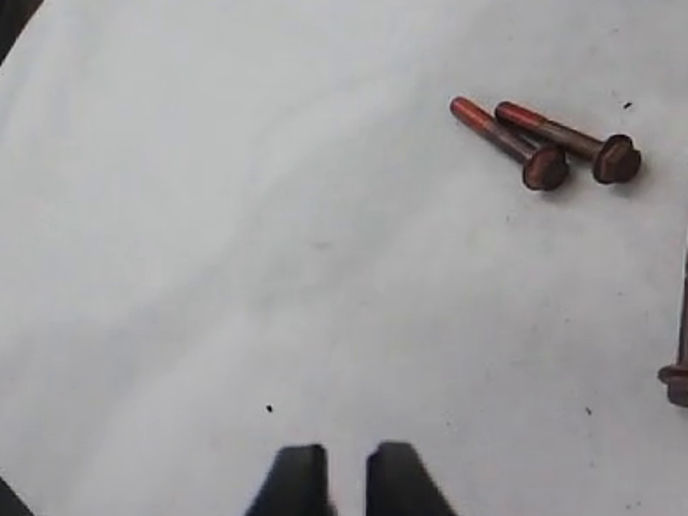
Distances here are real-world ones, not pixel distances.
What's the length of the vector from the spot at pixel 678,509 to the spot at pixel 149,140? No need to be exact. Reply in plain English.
They're about 15 inches apart.
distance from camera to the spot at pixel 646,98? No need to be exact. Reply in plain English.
I'd say 14 inches.
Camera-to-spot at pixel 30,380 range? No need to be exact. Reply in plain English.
The spot at pixel 30,380 sits about 20 inches away.
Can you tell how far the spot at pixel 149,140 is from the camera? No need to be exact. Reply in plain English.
Looks like 21 inches.
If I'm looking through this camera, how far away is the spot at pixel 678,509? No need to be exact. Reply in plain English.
Estimated at 11 inches.
